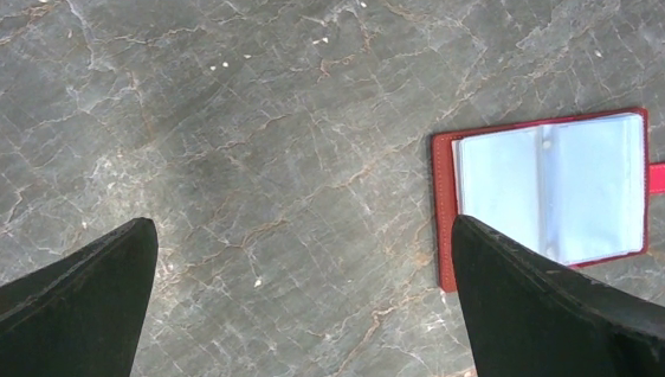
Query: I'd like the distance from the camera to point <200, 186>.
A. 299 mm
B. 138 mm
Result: A
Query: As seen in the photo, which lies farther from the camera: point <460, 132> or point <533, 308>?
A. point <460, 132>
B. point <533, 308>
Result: A
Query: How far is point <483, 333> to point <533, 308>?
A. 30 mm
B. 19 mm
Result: A
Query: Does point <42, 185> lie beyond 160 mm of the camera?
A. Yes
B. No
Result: A
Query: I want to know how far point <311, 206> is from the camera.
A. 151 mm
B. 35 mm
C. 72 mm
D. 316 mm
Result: D
